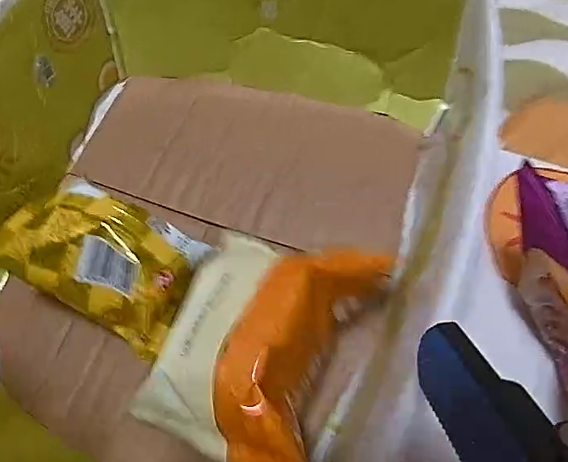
The yellow packet at column 89, row 257 appears at a camera distance of 235 mm.
A straight line from the yellow packet at column 89, row 257 to the surface at column 540, row 298 would be 223 mm long.
The z-distance from the camera to the surface at column 66, row 423 is 242 mm.
Of the two, the surface at column 499, row 242 and the surface at column 509, row 3, the farther is the surface at column 509, row 3.
By my estimate, the surface at column 540, row 136 is 501 mm from the camera.
The direct distance between the surface at column 561, row 25 and the surface at column 540, row 136 works out to 198 mm.
Comparing the surface at column 561, row 25 with the surface at column 486, row 387, the nearer to the camera is the surface at column 486, row 387.
